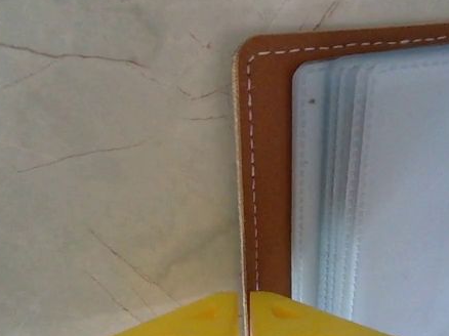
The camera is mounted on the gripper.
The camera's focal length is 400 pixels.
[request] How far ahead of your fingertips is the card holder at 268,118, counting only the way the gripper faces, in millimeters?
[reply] 10
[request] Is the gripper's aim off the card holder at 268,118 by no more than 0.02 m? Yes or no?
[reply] No
